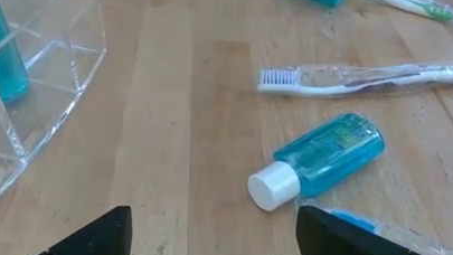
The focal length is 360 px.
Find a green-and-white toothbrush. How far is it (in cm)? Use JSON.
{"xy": [416, 5], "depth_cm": 34.4}
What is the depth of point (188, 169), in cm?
22.6
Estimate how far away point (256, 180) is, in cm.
20.1
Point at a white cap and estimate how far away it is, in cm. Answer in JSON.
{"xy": [274, 185], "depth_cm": 19.6}
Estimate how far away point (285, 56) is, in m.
0.299
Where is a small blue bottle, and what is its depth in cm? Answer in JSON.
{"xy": [334, 150], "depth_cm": 21.3}
